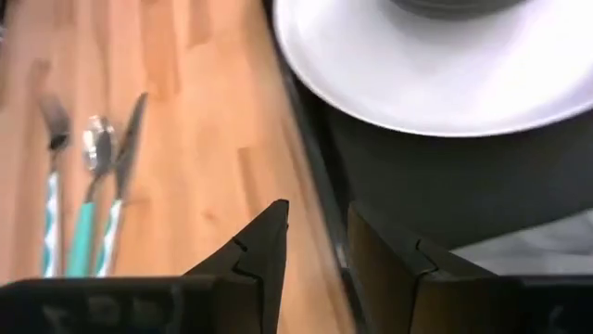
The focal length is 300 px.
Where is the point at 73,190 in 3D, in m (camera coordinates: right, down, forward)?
(-0.219, 0.023, 0.293)

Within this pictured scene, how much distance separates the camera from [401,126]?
195 mm

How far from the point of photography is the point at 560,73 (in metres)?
0.188

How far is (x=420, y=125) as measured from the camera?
0.199 metres

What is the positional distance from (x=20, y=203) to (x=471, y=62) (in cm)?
43.5

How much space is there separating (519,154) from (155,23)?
1.193 feet

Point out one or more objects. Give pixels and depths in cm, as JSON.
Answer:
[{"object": "plate", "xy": [417, 74], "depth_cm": 21.8}]

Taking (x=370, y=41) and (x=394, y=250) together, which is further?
(x=370, y=41)

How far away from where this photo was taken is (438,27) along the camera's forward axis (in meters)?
0.221

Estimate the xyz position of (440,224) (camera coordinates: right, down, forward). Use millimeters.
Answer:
(90, 35, 186)

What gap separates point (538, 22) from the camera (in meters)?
0.202

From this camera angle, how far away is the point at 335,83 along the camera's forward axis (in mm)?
228

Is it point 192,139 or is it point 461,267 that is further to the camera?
point 192,139

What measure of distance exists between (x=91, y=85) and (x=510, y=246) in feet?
1.347

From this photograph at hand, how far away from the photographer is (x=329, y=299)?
0.196 meters

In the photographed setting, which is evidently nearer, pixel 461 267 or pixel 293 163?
pixel 461 267

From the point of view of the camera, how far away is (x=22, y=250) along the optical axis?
0.289 meters
